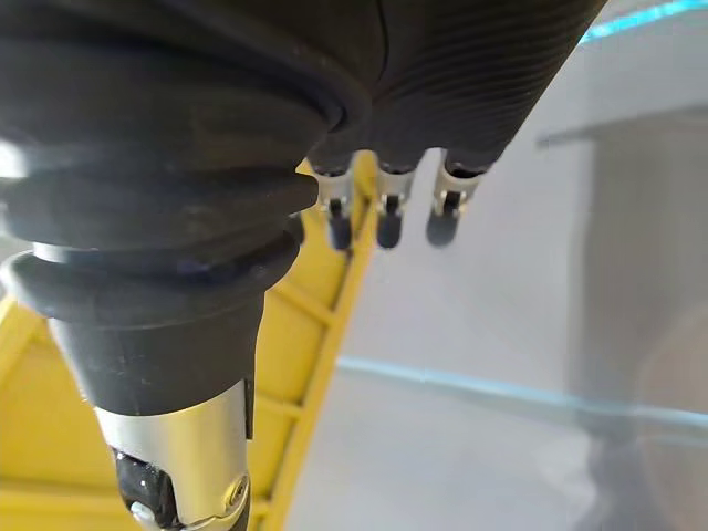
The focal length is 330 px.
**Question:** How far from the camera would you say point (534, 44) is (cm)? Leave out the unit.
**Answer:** 6

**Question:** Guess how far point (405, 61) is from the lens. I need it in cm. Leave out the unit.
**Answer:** 6

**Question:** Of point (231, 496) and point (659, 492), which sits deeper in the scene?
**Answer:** point (659, 492)

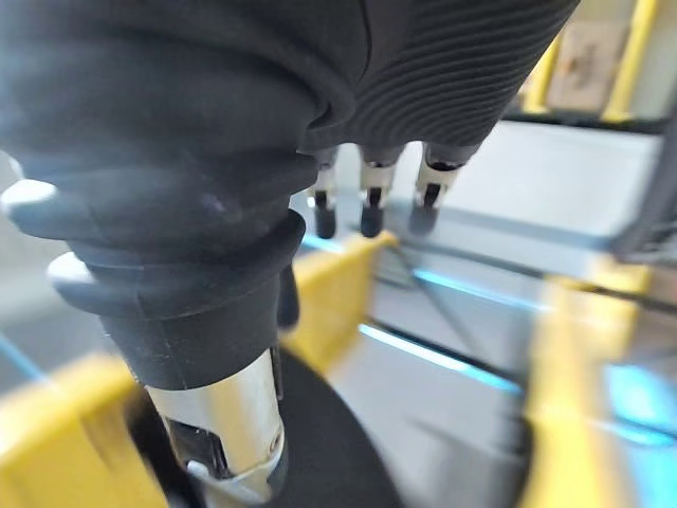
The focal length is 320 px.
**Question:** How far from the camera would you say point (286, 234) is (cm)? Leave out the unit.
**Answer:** 7

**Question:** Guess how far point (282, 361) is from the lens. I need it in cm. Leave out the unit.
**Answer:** 13

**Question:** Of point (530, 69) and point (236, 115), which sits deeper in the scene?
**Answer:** point (530, 69)

